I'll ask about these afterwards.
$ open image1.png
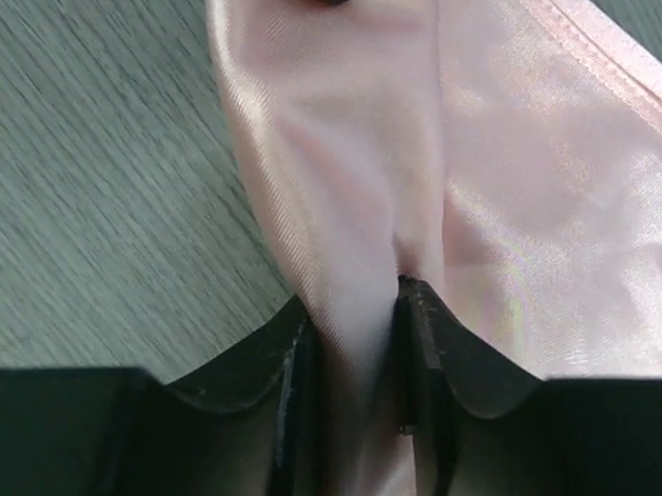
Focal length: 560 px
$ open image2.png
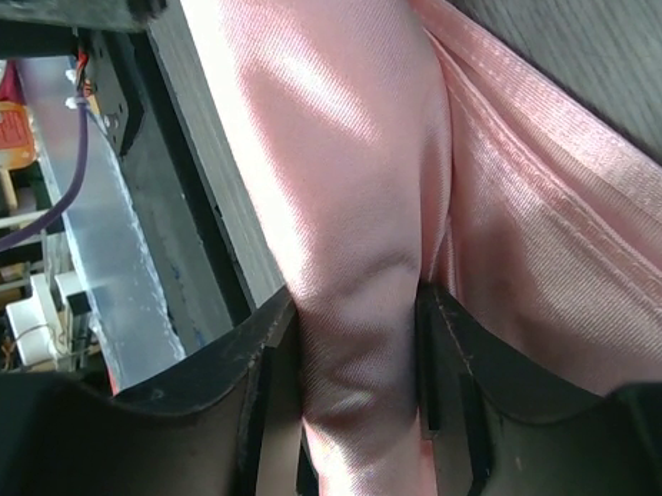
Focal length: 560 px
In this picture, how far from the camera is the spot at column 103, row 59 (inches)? 13.8
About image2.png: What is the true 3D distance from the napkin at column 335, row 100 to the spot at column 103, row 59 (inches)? 11.5
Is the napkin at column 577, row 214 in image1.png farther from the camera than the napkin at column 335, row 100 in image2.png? yes
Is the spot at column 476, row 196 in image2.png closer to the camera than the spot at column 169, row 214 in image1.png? yes
